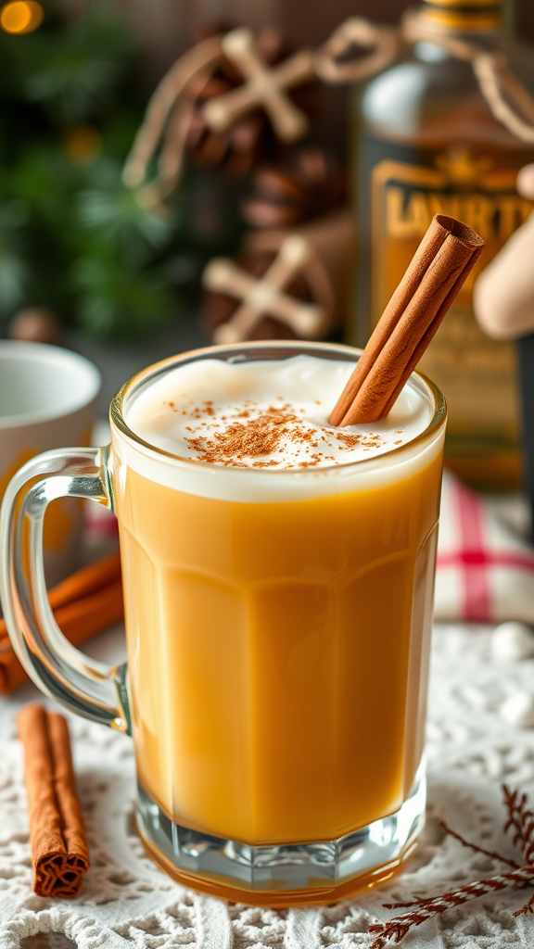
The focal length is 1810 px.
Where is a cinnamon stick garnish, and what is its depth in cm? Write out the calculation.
Location: (409, 321)
Endpoints: (349, 423), (464, 224)
Span in pixels = √((464 − 349)² + (423 − 224)²) = 230 px
Physical span ≈ 5.7 cm
Distance = focal length × physical span ÷ span in pixels = 1810 × 5.7 ÷ 230 = 44.9 cm
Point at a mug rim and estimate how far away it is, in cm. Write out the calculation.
Location: (280, 348)
Endpoints: (112, 399), (446, 417)
Span in pixels = √((446 − 112)² + (417 − 399)²) = 334 px
Physical span ≈ 8.5 cm
Distance = focal length × physical span ÷ span in pixels = 1810 × 8.5 ÷ 334 = 46.1 cm
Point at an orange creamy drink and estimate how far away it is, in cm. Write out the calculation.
Location: (274, 613)
Endpoints: (267, 347), (286, 891)
Span in pixels = √((286 − 267)² + (891 − 347)²) = 544 px
Physical span ≈ 13.6 cm
Distance = focal length × physical span ÷ span in pixels = 1810 × 13.6 ÷ 544 = 45.2 cm
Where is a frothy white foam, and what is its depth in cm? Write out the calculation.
Location: (266, 429)
Endpoints: (115, 435), (437, 449)
Span in pixels = √((437 − 115)² + (449 − 435)²) = 322 px
Physical span ≈ 8.1 cm
Distance = focal length × physical span ÷ span in pixels = 1810 × 8.1 ÷ 322 = 45.5 cm
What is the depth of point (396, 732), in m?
0.468
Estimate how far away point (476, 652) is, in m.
0.578
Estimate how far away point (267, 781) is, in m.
0.456
